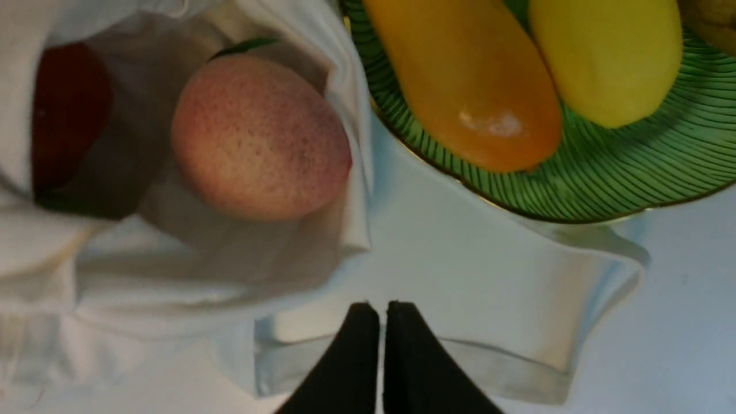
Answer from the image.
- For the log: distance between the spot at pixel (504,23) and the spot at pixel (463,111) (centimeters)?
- roughly 4.1 cm
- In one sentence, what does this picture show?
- A dark gripper points toward a pale surface holding a white fabric bag with a peach and a red item inside, next to a ribbed green dish of orange and yellow fruit.
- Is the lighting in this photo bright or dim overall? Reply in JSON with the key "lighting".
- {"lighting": "dim"}
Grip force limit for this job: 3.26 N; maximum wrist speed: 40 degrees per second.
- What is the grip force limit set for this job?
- 3.26 N
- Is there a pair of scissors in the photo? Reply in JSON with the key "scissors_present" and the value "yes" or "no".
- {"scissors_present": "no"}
